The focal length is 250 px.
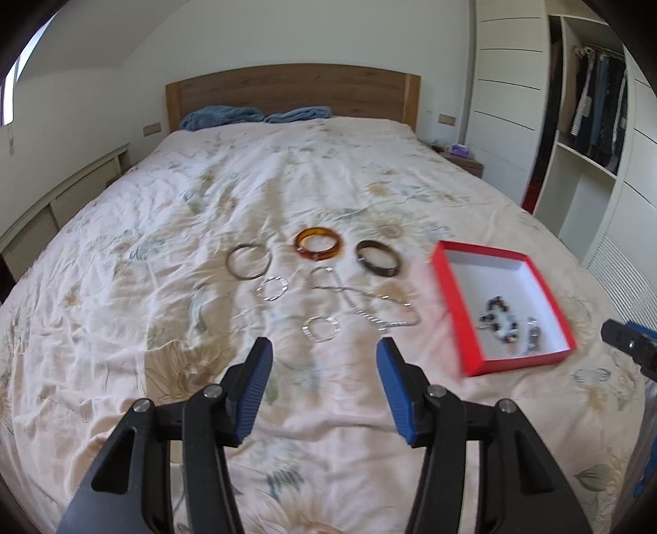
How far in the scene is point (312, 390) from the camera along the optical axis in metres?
0.229

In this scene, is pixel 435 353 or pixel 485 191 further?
pixel 485 191

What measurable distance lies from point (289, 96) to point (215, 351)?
1735mm

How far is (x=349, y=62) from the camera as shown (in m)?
1.286

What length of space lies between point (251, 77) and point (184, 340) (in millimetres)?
1776

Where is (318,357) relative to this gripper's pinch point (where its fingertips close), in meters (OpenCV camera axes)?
(-0.006, 0.051, 0.129)

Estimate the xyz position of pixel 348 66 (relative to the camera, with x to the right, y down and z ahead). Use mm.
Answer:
(164, -1449, 1286)

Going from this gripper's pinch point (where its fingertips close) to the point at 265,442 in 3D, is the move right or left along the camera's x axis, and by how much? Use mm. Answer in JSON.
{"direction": "left", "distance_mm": 52}

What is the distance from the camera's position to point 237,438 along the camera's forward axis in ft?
0.197

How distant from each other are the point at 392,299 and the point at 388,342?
0.715ft

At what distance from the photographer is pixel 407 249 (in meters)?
0.400

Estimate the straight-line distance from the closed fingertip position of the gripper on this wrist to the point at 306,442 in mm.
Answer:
120

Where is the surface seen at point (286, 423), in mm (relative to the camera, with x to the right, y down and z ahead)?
(-34, 131, 196)

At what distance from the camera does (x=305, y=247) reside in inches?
15.95

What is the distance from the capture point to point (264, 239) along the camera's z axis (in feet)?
1.328

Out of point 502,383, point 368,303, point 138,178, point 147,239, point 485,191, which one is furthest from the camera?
point 138,178

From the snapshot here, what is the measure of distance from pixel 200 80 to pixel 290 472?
6.643ft

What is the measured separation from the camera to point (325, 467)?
0.530 ft

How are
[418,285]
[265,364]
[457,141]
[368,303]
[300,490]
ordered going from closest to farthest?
[265,364], [300,490], [368,303], [418,285], [457,141]

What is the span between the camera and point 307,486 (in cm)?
14.9

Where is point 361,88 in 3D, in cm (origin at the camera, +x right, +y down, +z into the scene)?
(25.3, -131.9, 139.8)

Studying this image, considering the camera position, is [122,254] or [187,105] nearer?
[122,254]

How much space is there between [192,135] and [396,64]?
1495 millimetres

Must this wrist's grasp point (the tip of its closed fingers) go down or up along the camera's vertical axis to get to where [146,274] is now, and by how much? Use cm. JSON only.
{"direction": "up", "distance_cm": 3.8}

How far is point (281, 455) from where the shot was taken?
0.173 metres

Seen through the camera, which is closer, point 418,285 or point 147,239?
point 418,285

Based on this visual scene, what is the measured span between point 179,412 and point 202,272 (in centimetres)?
28.6
